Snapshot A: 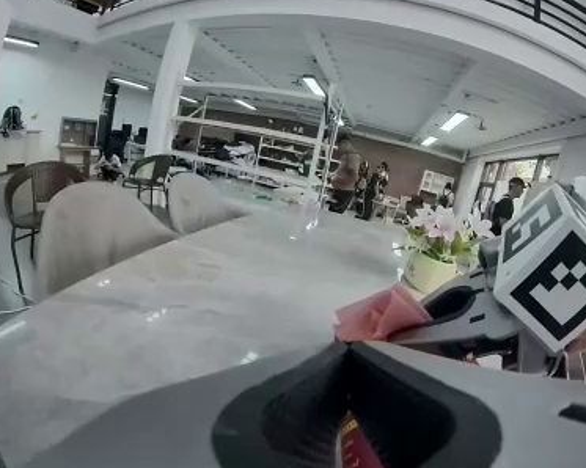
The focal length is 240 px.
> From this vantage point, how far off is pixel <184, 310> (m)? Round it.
0.3 m
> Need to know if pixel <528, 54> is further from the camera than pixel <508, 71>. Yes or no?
No
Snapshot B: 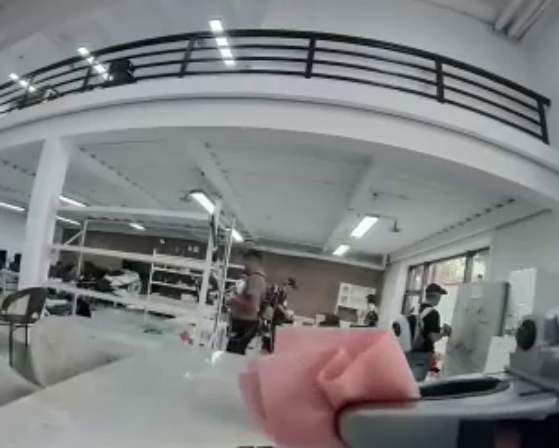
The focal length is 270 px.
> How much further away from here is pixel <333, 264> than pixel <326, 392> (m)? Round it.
4.8 m
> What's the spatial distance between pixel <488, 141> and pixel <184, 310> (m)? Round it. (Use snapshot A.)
5.7 m
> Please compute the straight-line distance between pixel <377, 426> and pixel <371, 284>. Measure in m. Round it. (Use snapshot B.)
5.0 m
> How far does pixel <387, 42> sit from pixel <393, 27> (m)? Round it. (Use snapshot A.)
0.9 m
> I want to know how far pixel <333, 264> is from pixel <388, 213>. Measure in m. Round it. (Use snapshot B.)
1.3 m
